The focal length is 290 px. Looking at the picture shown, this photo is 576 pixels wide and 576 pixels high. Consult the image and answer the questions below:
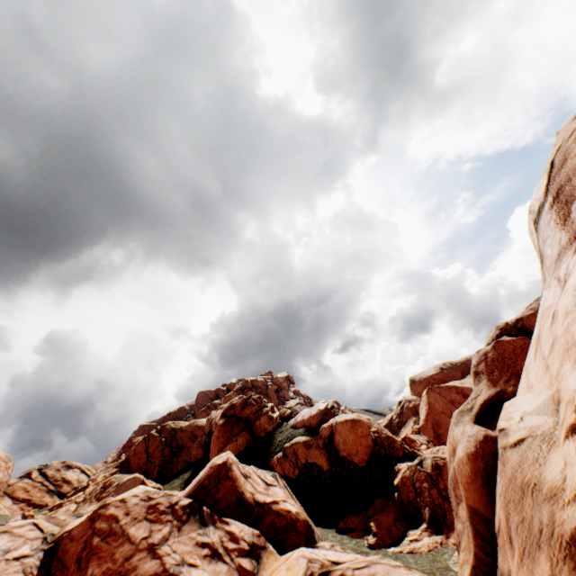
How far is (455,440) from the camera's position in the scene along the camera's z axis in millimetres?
12688

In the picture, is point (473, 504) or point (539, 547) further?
point (473, 504)

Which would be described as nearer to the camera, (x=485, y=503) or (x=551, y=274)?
(x=551, y=274)

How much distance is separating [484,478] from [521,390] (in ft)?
10.0

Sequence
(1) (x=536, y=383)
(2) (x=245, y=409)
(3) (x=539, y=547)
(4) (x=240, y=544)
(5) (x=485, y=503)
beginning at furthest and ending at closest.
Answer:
1. (2) (x=245, y=409)
2. (4) (x=240, y=544)
3. (5) (x=485, y=503)
4. (1) (x=536, y=383)
5. (3) (x=539, y=547)

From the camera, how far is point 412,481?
2653 cm

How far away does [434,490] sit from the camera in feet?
80.9

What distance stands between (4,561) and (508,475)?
15.7m

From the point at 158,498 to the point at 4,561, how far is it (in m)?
4.85

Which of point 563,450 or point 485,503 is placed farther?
point 485,503

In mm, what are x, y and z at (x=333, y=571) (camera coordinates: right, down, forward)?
(1402, 8730, 8883)

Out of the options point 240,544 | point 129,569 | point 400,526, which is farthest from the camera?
point 400,526

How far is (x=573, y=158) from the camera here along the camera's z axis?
826cm

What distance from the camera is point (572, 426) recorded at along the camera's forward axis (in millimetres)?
4770

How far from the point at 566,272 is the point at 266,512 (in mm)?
16254

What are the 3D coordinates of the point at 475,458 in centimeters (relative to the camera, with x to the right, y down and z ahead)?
(629, 571, 965)

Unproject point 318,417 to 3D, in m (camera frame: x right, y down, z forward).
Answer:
(4.21, 18.04, 40.22)

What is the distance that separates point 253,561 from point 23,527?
9.44 meters

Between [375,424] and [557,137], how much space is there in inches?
1482

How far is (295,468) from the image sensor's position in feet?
116

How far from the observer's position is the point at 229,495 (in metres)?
14.7

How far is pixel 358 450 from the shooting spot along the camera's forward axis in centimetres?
3259

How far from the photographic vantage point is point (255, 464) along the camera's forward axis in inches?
1636
